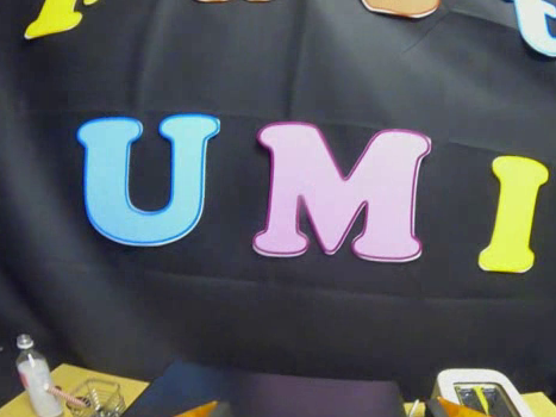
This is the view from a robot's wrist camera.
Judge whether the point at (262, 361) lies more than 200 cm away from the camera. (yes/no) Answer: no
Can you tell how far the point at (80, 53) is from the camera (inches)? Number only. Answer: 31.9
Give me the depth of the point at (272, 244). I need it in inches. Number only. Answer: 31.7
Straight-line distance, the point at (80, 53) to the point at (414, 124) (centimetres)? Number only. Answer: 82.4
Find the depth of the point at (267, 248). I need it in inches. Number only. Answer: 31.7
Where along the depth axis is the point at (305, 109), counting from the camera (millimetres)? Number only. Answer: 794
